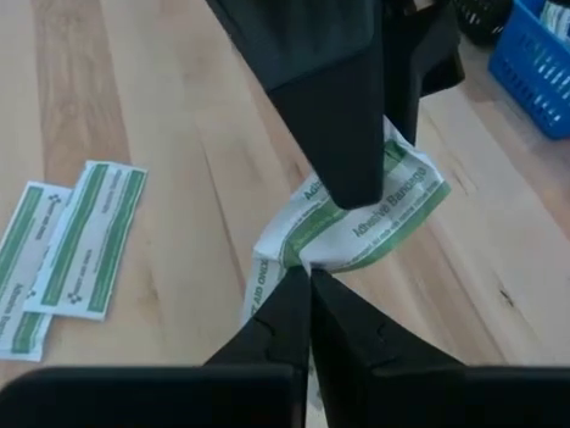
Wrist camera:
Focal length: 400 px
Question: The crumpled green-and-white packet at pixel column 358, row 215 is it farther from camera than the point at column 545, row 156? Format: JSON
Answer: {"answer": false}

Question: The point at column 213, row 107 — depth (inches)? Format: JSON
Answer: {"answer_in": 10.4}

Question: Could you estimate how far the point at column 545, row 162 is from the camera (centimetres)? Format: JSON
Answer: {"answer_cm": 30.5}

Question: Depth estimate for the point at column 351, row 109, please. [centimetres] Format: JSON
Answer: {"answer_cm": 9.5}

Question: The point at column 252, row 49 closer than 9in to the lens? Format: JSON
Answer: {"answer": true}

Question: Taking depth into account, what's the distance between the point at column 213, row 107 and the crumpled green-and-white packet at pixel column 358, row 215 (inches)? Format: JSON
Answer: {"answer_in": 7.0}

